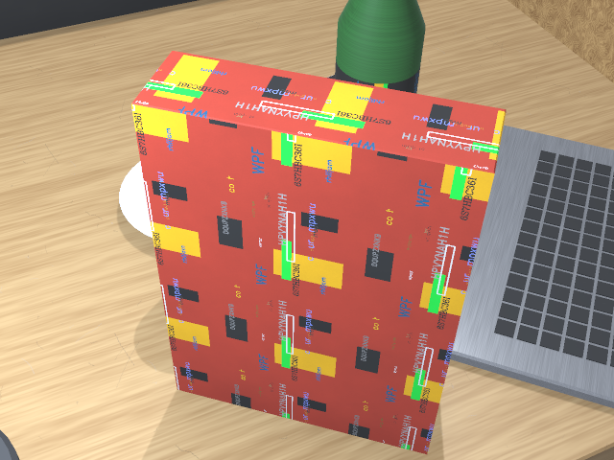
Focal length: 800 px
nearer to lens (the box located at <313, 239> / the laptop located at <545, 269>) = the box
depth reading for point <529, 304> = 694mm
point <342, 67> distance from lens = 701mm
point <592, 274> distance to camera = 721mm
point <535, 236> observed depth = 755mm
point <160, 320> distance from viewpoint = 690mm
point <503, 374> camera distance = 652mm
